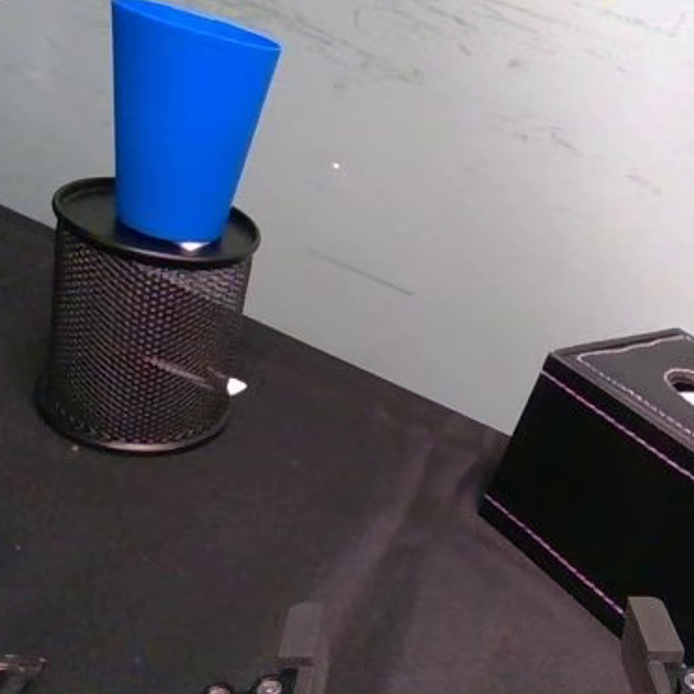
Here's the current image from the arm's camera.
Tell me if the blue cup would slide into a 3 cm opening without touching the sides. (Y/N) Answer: N
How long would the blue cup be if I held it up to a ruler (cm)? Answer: approximately 9.2 cm
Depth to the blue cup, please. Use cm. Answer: approximately 25.8 cm
